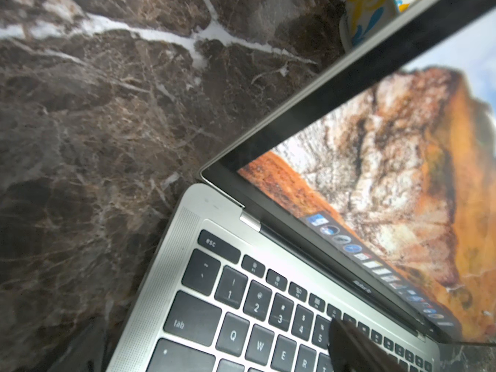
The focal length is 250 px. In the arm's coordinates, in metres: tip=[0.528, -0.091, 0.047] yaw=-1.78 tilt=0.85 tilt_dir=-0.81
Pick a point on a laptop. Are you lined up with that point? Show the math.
Laptop: at (385, 211)
Spot straight below the gripper: (193, 317)
Gap right in the image: about 0.072 m
Gap up in the image: about 0.044 m
Image right, in the arm's axes = (cos(yaw), sin(yaw)) = (cos(-1.78), sin(-1.78)) = (-0.208, -0.978)
Image up, in the arm's axes = (-sin(yaw), cos(yaw)) = (0.978, -0.208)
Move = gap right * image right + gap up * image up = 0.072 * (-0.208, -0.978) + 0.044 * (0.978, -0.208) = (0.028, -0.080) m
New position = tip + move = (0.528, -0.091) + (0.028, -0.080) = (0.556, -0.171) m
Length of the move = sqrt(0.028^2 + (-0.080)^2) = 0.085 m
Lined up (within 0.02 m)? 0.085 >= 0.02, so no
